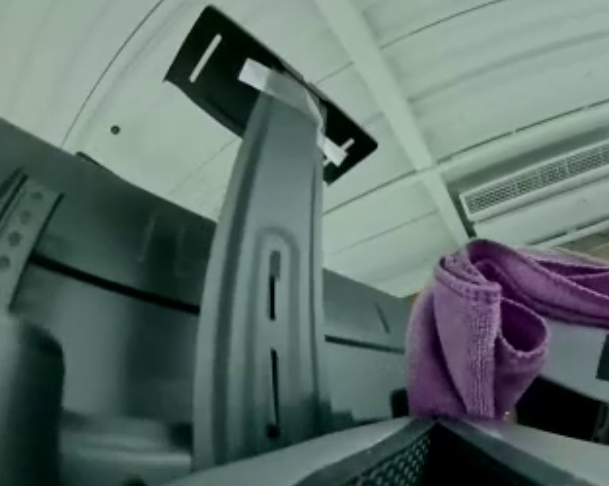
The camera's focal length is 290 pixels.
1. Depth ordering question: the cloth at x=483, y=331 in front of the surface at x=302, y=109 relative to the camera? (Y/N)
Y
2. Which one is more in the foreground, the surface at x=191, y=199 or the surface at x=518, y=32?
the surface at x=518, y=32
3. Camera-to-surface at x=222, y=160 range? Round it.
177 centimeters
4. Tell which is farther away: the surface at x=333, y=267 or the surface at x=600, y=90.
the surface at x=333, y=267
